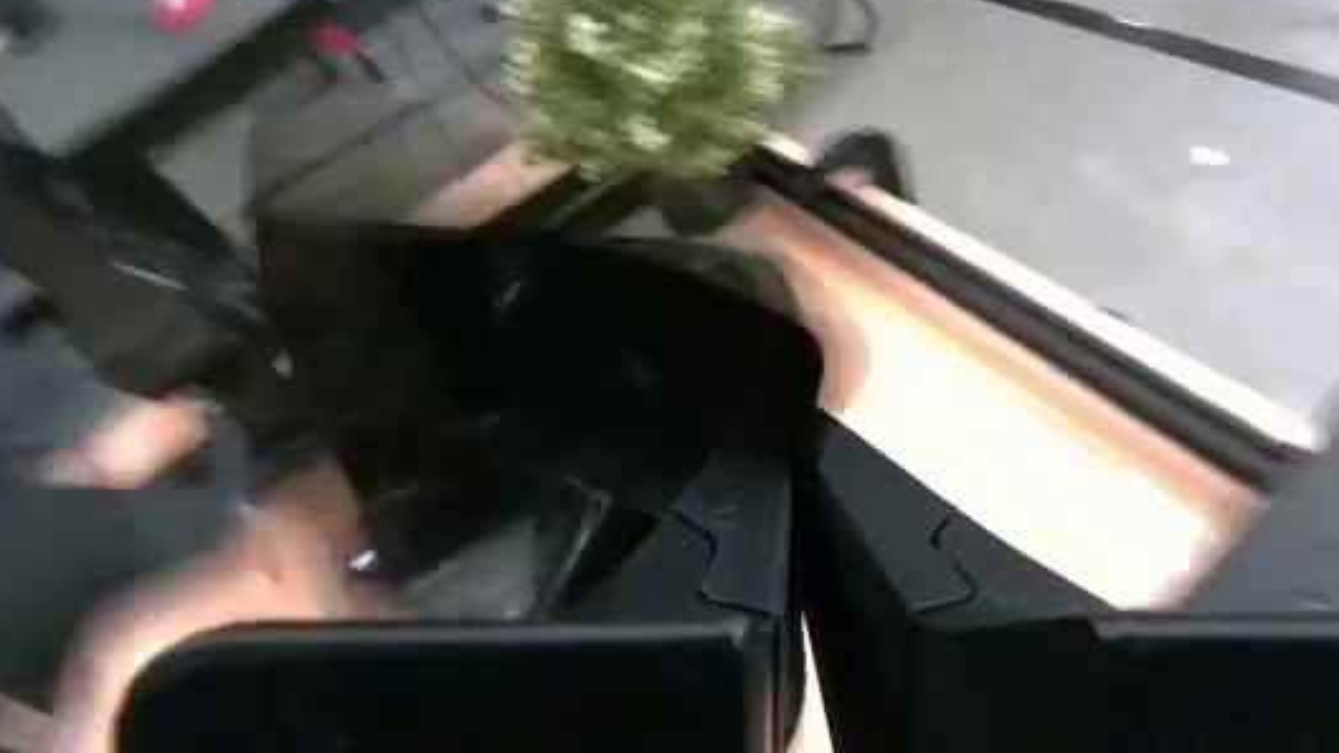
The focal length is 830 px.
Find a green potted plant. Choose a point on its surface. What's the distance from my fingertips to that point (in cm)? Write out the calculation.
Where the fingertips would meet: at (801, 438), depth ≈ 10.9 cm
Green potted plant: at (650, 29), depth ≈ 44.8 cm
Ahead = object depth - fingertip depth = 44.8 - 10.9 = 33.9 cm
Right of the fingertips ≈ -4.9 cm
Down from the fingertips ≈ -16.5 cm
Straight-line distance = √(ahead² + right² + down²) = √(33.9² + (-4.9)² + (-16.5)²) = 38.0 cm
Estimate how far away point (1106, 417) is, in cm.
40.6
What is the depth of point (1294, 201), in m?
1.443
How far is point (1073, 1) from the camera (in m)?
2.063
